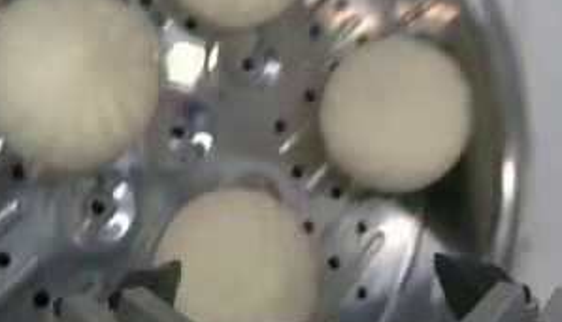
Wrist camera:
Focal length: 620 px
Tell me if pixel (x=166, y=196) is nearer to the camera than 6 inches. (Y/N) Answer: N.
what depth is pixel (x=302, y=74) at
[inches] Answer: 12.7
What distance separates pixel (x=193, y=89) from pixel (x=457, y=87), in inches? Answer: 5.0
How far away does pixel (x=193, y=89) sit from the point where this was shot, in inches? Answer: 11.9
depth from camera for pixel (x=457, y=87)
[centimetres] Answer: 29.2
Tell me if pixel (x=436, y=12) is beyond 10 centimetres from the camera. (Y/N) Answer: Y.
